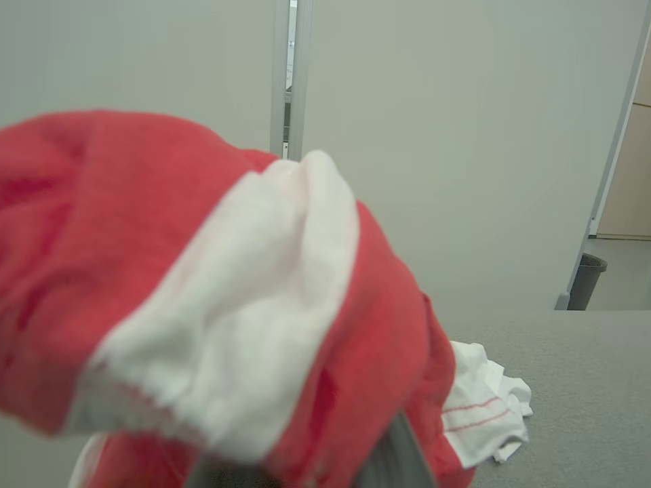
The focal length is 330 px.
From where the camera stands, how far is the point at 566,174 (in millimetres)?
1052

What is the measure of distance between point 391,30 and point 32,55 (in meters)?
0.828

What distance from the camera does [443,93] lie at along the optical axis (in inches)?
35.21

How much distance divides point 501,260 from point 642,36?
30.03 inches

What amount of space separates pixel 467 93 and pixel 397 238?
1.412 ft

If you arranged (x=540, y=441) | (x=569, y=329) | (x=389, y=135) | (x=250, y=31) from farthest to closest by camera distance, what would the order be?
1. (x=389, y=135)
2. (x=250, y=31)
3. (x=569, y=329)
4. (x=540, y=441)

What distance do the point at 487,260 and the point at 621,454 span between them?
2.559 ft

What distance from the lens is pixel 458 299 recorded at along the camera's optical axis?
108.3 cm

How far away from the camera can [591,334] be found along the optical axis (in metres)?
0.562

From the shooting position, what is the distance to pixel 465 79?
0.898 metres

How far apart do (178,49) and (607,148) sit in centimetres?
126.5

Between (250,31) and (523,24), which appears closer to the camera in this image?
(250,31)

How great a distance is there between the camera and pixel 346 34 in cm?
80.0

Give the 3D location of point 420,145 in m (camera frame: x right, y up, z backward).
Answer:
(0.257, 0.268, -0.919)

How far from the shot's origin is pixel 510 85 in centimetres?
93.3

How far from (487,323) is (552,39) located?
0.853 metres

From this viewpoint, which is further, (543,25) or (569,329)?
(543,25)

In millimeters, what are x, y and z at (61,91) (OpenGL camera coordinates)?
(-592, 345, -675)

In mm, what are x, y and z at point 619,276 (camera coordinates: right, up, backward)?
(1993, -223, -2347)

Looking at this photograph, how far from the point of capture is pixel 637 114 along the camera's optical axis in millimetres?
2882

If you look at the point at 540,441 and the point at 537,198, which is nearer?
the point at 540,441

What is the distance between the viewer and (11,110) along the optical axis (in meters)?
0.656

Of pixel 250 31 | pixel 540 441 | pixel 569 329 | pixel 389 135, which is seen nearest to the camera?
pixel 540 441
